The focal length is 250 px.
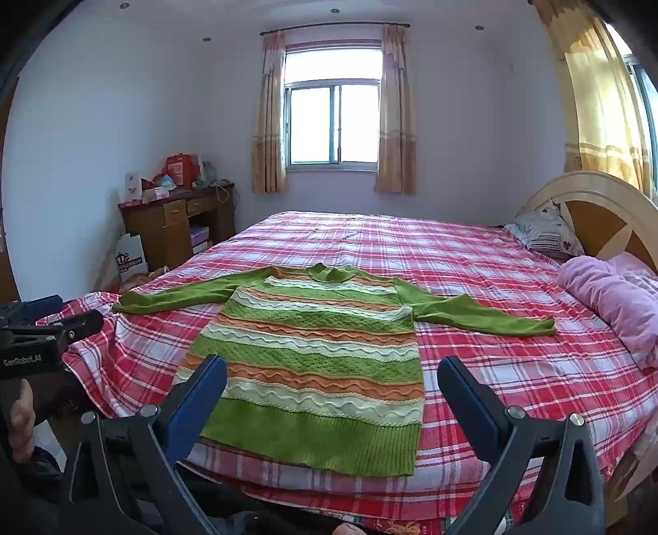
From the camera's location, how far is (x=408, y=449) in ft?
0.83

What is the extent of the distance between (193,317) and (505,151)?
2.83m

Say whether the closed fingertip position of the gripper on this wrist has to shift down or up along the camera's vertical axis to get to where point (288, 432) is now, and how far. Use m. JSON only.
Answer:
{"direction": "down", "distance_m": 0.163}

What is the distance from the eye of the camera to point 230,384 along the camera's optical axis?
1.161 ft

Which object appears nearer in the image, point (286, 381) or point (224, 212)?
point (286, 381)

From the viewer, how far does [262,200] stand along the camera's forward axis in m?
2.54

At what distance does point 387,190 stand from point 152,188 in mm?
2206

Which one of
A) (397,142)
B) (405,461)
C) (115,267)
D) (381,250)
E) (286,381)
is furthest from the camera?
(397,142)

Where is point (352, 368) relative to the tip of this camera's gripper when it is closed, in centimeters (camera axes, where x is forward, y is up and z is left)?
(24.8, -9.8, -3.2)

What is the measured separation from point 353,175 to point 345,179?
0.289 feet

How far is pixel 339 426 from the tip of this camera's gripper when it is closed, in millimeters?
225

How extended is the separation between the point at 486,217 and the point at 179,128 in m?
3.41

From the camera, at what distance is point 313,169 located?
7.760 ft

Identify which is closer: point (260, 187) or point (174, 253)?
point (174, 253)

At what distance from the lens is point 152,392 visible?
33.3 cm

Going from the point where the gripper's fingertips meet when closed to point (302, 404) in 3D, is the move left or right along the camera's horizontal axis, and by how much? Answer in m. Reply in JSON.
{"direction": "left", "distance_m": 0.041}

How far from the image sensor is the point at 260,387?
35.2 centimetres

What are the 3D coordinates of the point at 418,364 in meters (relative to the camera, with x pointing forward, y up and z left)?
(0.380, -0.134, -0.142)

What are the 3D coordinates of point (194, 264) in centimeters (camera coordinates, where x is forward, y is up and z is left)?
(81.2, 6.6, 48.8)

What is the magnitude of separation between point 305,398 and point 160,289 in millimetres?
550

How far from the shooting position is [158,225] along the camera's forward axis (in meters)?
1.59

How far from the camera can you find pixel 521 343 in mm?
404

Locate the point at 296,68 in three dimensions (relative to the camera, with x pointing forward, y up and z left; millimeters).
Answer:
(1958, 2271, 372)

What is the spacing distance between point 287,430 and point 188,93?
324.5cm

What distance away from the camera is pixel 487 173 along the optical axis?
200.1 centimetres

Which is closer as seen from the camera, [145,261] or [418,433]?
[418,433]

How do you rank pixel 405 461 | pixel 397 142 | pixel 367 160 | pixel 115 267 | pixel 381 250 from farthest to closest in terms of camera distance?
1. pixel 367 160
2. pixel 397 142
3. pixel 115 267
4. pixel 381 250
5. pixel 405 461
